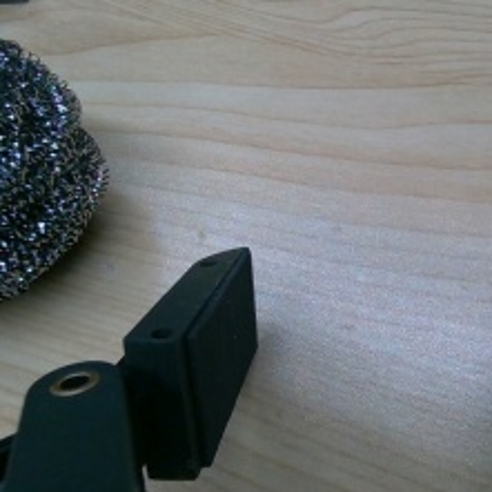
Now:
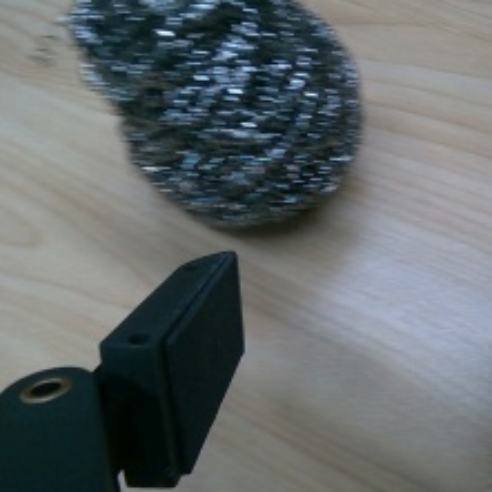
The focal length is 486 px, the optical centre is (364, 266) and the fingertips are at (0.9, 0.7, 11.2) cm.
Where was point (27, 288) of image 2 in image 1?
out of view
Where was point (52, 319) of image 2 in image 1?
out of view
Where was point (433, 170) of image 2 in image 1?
[216, 203]
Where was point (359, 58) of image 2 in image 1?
[132, 84]
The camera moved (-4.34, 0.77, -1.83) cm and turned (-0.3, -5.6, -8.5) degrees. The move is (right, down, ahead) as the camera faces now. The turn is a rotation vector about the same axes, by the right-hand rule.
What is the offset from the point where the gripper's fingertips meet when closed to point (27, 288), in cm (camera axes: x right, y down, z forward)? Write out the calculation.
Match in image 1: out of view, so can't triangulate
Estimated depth ≈ 12.8 cm
Right of the camera = (x − centre x) × depth ÷ focal length = (27 − 364) × 12.8 ÷ 486 = -8.9 cm
Down from the camera = (y − centre y) × depth ÷ focal length = (288 − 266) × 12.8 ÷ 486 = 0.6 cm
Offset = (right, down, depth) − fingertips = (-8.9, 0.6, 12.8) − (0.9, 0.7, 11.2) = (-9.8, -0.1, 1.6) cm
Would closing now pinch that exact spot? no
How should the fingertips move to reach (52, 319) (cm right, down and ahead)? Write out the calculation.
Match in image 1: out of view, so can't triangulate
Estimated depth ≈ 12.4 cm
Right of the camera = (x − centre x) × depth ÷ focal length = (52 − 364) × 12.4 ÷ 486 = -8.0 cm
Down from the camera = (y − centre y) × depth ÷ focal length = (319 − 266) × 12.4 ÷ 486 = 1.4 cm
Offset = (right, down, depth) − fingertips = (-8.0, 1.4, 12.4) − (0.9, 0.7, 11.2) = (-8.9, 0.7, 1.2) cm
Would closing now pinch that exact spot? no
